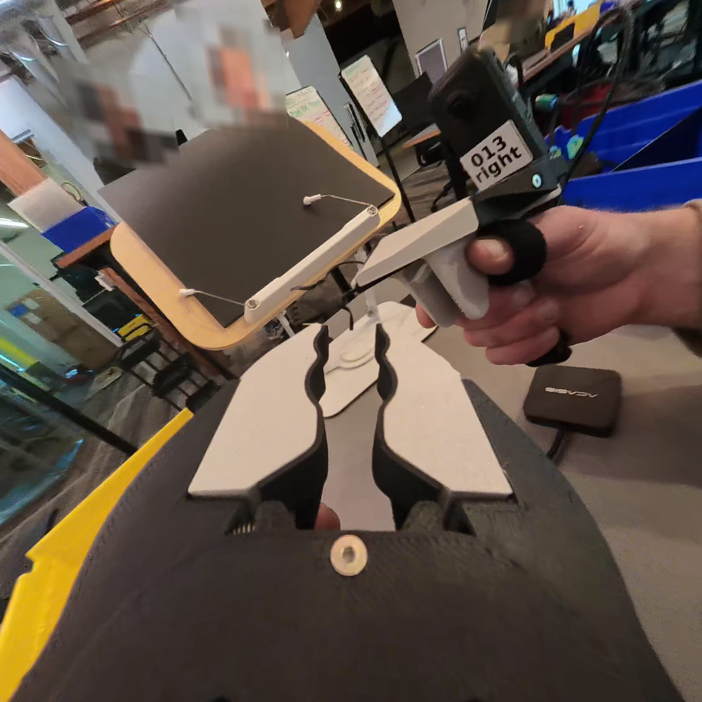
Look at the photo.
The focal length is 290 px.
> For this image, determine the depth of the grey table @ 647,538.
0.177 m
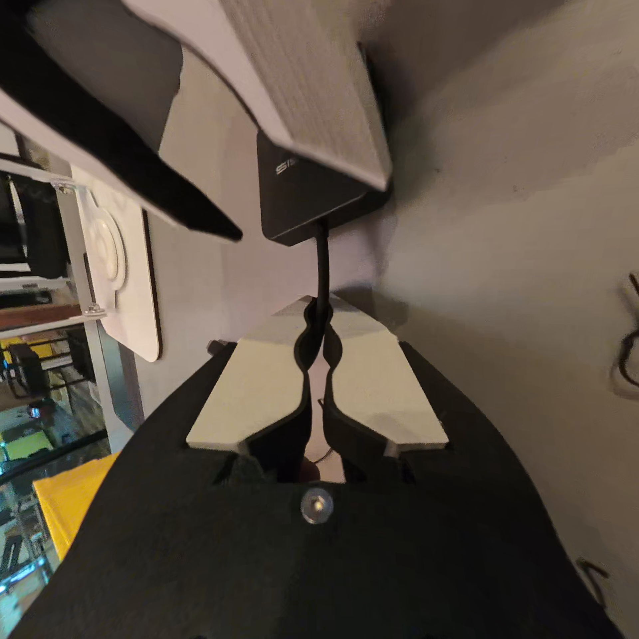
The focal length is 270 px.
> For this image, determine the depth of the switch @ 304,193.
0.109 m
